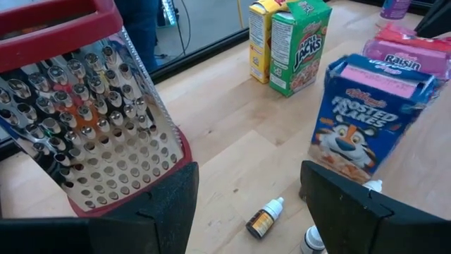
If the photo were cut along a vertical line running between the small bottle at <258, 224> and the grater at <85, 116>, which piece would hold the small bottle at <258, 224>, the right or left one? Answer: right
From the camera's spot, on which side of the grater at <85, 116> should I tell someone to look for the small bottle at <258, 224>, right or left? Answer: right
